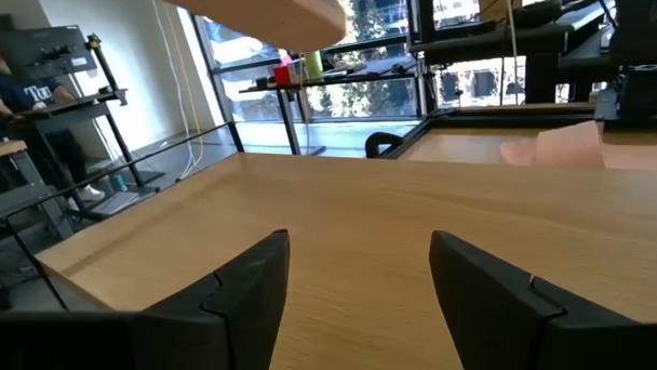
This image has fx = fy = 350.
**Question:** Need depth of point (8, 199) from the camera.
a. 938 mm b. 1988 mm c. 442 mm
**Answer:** b. 1988 mm

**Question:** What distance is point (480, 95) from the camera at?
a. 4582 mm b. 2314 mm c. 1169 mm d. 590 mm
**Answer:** b. 2314 mm

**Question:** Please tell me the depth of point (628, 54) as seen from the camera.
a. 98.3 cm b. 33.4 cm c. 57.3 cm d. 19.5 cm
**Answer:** c. 57.3 cm

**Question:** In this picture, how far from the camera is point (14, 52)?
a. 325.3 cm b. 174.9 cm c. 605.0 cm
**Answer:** b. 174.9 cm

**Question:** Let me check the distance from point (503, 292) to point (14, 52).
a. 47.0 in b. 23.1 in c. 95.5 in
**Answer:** c. 95.5 in

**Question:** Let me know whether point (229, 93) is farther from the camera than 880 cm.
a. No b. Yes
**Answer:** a. No

